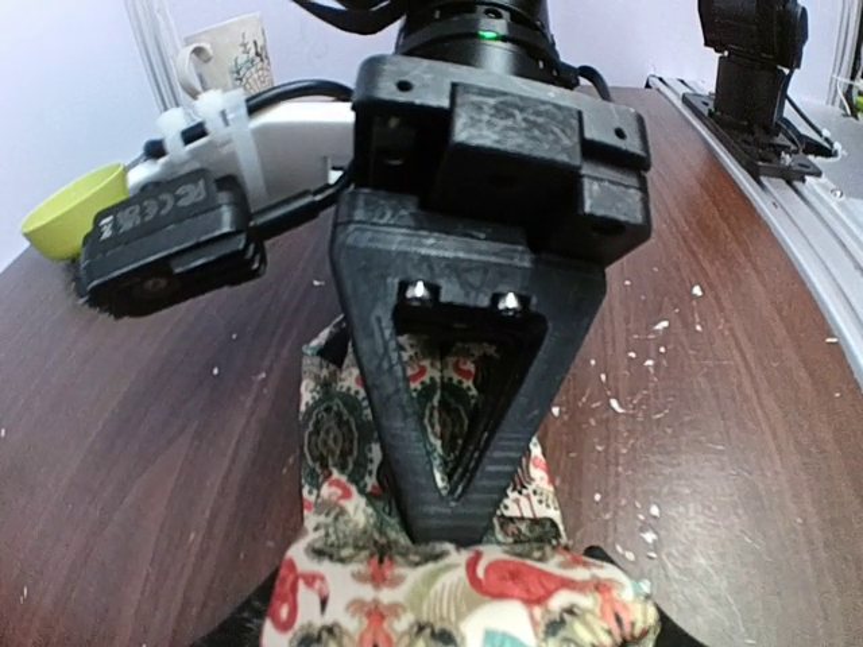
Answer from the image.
**Question:** Sideways, where's the fabric near (355, 585) compared to the fingertips, in meters?
**Answer:** left: 0.014 metres

**Question:** Give me the range from the camera to the fabric near (355, 585).
[A] 0.015 metres [B] 0.024 metres [C] 0.039 metres [D] 0.062 metres
**Answer:** D

